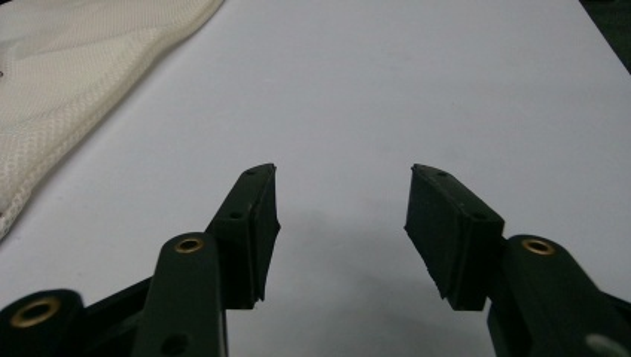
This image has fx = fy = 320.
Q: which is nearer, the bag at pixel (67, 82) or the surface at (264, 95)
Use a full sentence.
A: When the bag at pixel (67, 82) and the surface at (264, 95) are compared by distance to the camera, the closer is the surface at (264, 95).
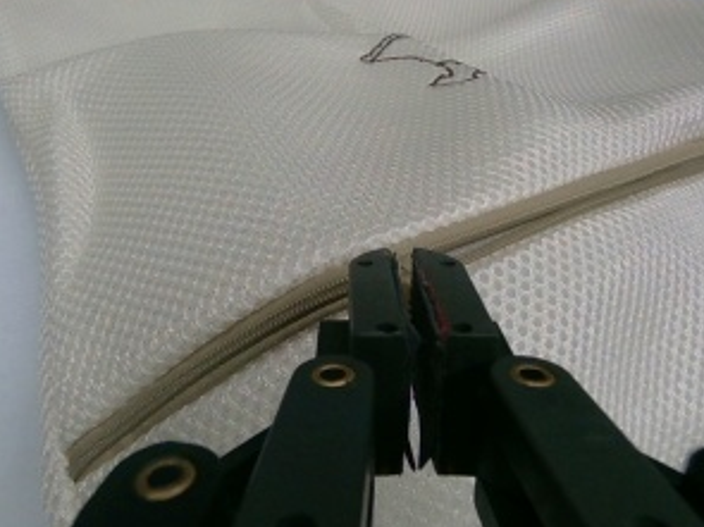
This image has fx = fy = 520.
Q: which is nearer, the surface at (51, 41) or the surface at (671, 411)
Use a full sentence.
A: When the surface at (51, 41) and the surface at (671, 411) are compared by distance to the camera, the closer is the surface at (671, 411).
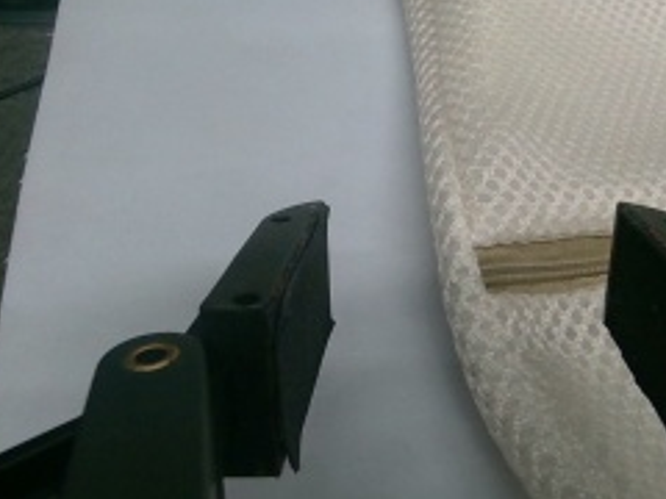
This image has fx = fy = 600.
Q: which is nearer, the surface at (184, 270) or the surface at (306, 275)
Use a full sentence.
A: When the surface at (184, 270) and the surface at (306, 275) are compared by distance to the camera, the closer is the surface at (306, 275).
